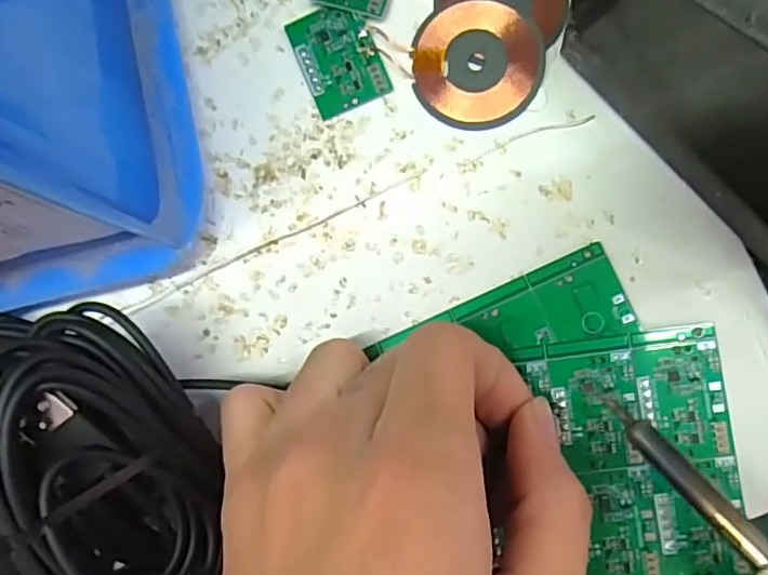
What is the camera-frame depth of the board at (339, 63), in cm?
19.8
